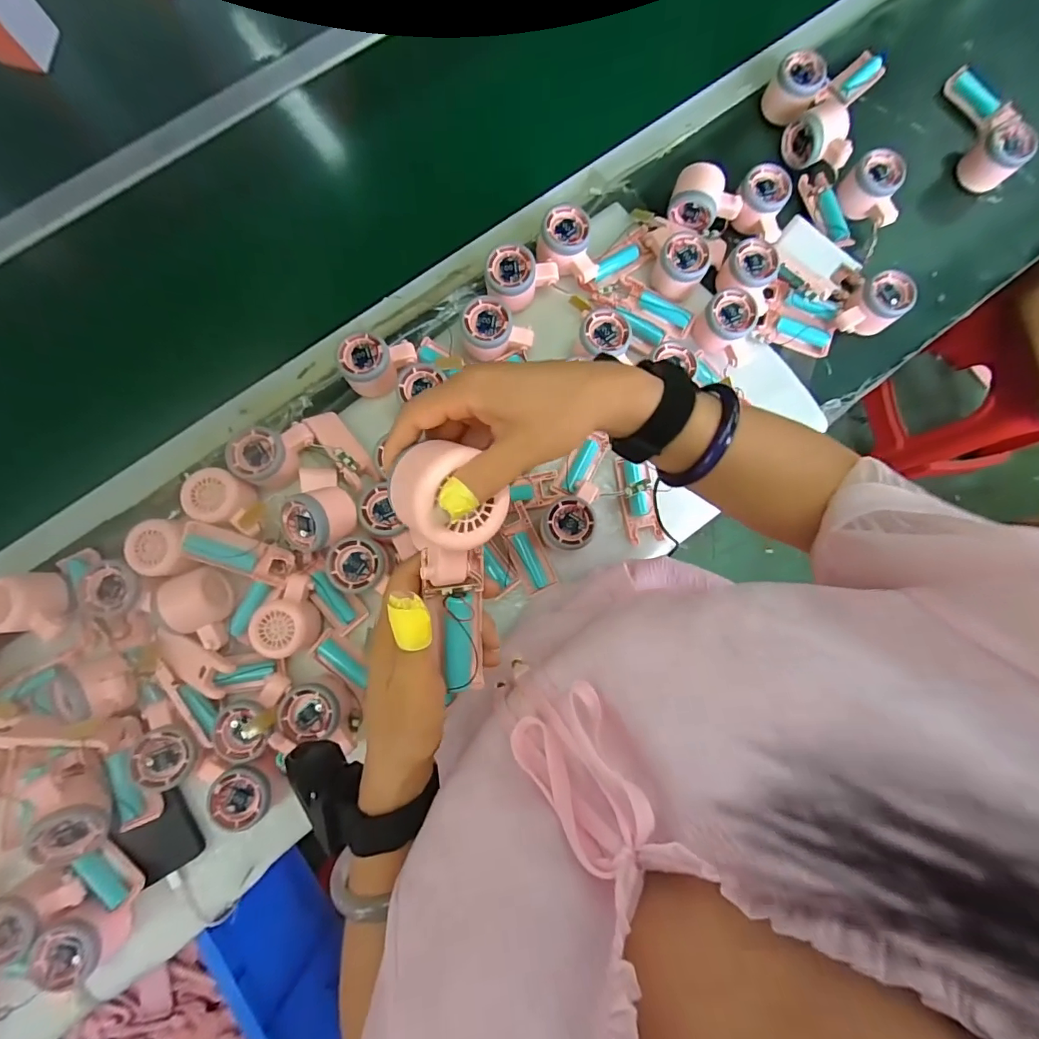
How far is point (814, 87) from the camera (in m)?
0.611
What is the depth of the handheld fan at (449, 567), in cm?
29.9
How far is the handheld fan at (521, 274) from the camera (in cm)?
57.5
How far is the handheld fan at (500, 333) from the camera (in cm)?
57.2
